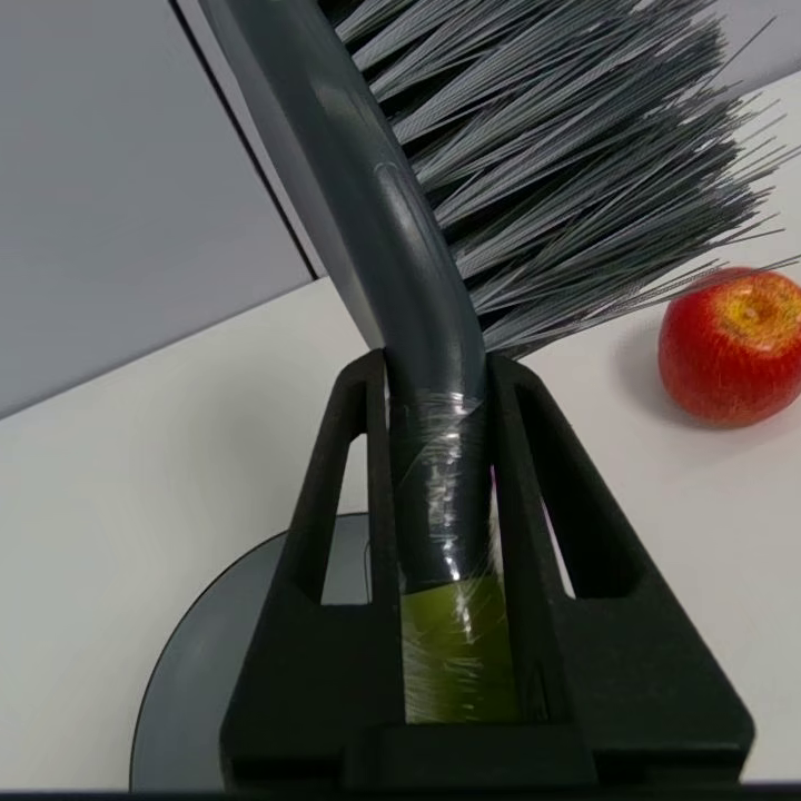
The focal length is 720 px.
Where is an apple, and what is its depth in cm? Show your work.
Pixel: (740, 335)
Endpoints: (727, 426), (751, 269)
Size in the image = √((751 - 727)² + (426 - 269)²) = 159 px
Real size ≈ 8.3 cm
Depth = focal length × real size / size in the image = 720 × 8.3 / 159 = 37.6 cm
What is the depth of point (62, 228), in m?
0.470
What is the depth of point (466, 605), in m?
0.106
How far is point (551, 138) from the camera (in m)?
0.131
